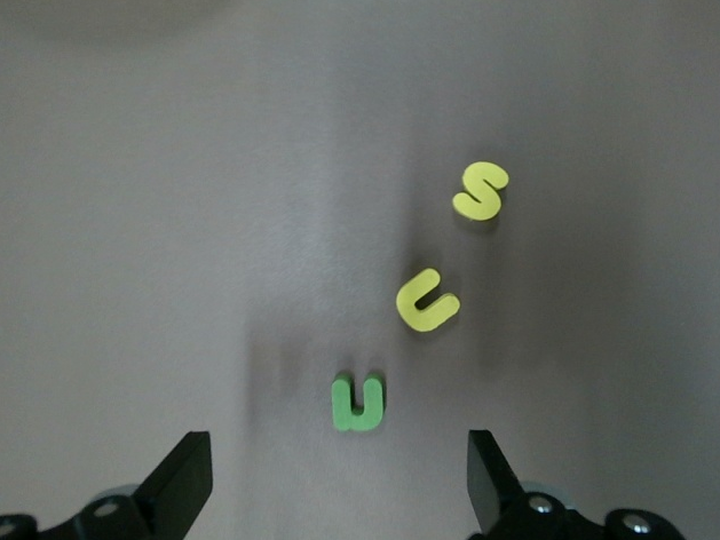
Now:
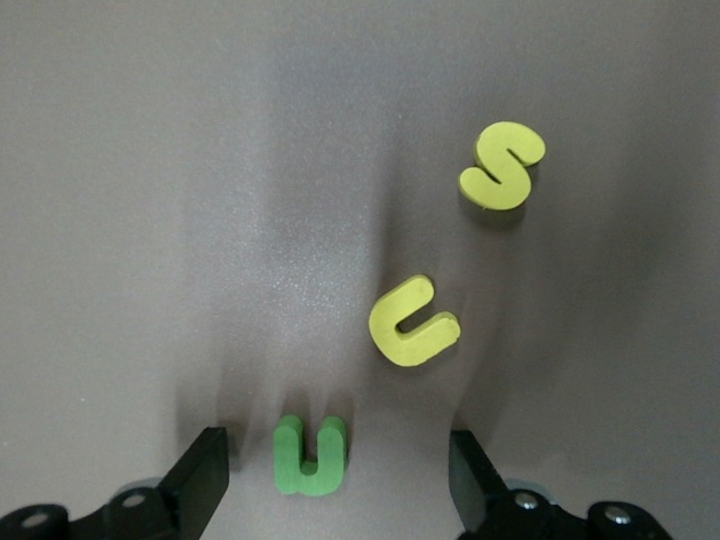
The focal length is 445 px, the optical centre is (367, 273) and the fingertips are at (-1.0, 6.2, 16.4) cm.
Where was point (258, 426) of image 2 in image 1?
[319, 379]
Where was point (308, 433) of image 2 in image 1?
[355, 385]
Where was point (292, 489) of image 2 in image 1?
[346, 426]
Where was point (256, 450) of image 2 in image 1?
[319, 398]
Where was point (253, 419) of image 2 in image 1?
[316, 374]
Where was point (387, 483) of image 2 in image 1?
[415, 421]
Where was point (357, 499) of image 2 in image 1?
[394, 433]
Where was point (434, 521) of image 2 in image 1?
[450, 448]
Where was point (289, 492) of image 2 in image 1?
[344, 429]
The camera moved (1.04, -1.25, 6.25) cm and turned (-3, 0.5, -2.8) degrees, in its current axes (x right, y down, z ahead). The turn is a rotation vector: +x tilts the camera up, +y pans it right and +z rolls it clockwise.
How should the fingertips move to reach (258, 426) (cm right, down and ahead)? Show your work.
Same point in image 1: (319, 379)
Lens distortion: small
With the camera's turn undone = (319, 379) rotated by (3, -0.5, 2.8) degrees = (311, 352)
Disparity in y = 352 - 426 = -74 px
Pixels from centre = 352 - 273 = 79 px
Depth = (focal length * move down - pixels from centre * move ahead) / disparity = (445 * (-1.25) - 79 * 6.25) / (-74) = (-556.25 - 493.75) / (-74) = -1050 / (-74) = 14.2 cm
Right of the camera = (x - centre x) * depth / focal length = (258 - 367) * 14.2 / 445 = -3.5 cm
Down from the camera = (y - centre y) * depth / focal length = (426 - 273) * 14.2 / 445 = 4.9 cm
From the fingertips = (right, down, depth) - fingertips = (-3.5, 4.9, 14.2) - (-1.0, 6.2, 16.4) = (-2.5, -1.3, -2.2) cm
Between the fingers? maybe
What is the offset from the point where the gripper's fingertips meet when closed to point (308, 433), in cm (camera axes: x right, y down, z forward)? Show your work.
Same point in image 1: (355, 385)
Lens distortion: small
With the camera's turn undone = (355, 385) rotated by (3, -0.5, 2.8) degrees = (346, 360)
Disparity in y = 360 - 433 = -73 px
Pixels from centre = 360 - 273 = 87 px
Depth = (focal length * move down - pixels from centre * move ahead) / disparity = (445 * (-1.25) - 87 * 6.25) / (-73) = (-556.25 - 543.75) / (-73) = -1100 / (-73) = 15.1 cm
Right of the camera = (x - centre x) * depth / focal length = (308 - 367) * 15.1 / 445 = -2.0 cm
Down from the camera = (y - centre y) * depth / focal length = (433 - 273) * 15.1 / 445 = 5.4 cm
From the fingertips = (right, down, depth) - fingertips = (-2.0, 5.4, 15.1) - (-1.0, 6.2, 16.4) = (-1.0, -0.8, -1.3) cm
Between the fingers? yes
